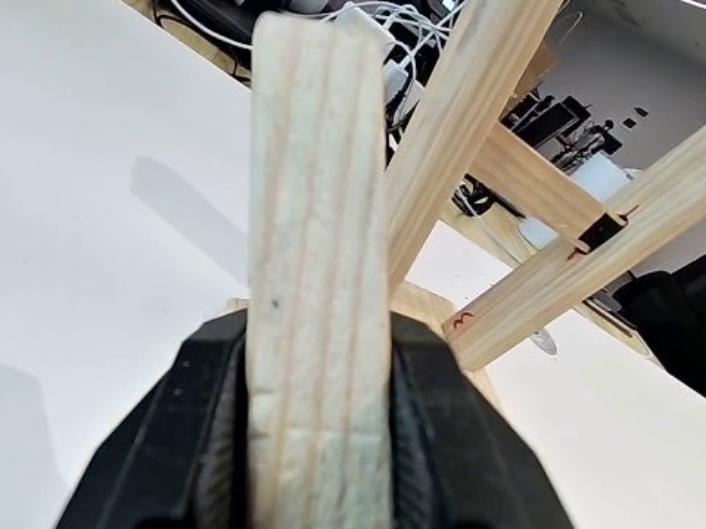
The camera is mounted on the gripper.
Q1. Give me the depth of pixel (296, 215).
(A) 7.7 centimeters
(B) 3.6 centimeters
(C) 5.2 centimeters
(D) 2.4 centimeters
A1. (A)

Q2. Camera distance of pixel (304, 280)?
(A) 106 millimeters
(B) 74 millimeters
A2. (B)

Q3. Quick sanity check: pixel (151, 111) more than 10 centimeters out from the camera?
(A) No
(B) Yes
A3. (B)

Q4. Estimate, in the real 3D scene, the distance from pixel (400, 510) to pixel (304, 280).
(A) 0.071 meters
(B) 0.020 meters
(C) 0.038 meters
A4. (C)

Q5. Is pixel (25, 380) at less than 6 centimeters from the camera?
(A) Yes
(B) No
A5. (B)

